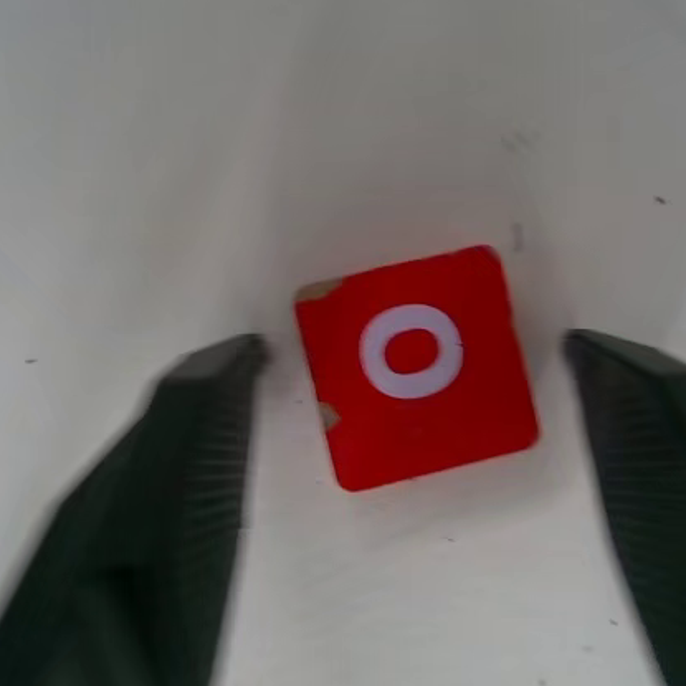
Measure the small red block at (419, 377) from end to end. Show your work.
Real span ≈ 3.2 cm
Endpoints: (392, 264), (442, 468)
Apparent span = √((442 - 392)² + (468 - 264)²) = 210 px
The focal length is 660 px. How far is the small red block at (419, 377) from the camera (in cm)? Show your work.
Depth = focal length · real span / apparent span = 660 · 3.2 / 210 = 10.1 cm
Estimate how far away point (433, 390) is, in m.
0.099
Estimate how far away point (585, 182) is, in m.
0.107
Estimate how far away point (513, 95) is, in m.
0.106
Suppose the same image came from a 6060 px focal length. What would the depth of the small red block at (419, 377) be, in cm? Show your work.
Depth = focal length · real span / apparent span = 6060 · 3.2 / 210 = 92.3 cm
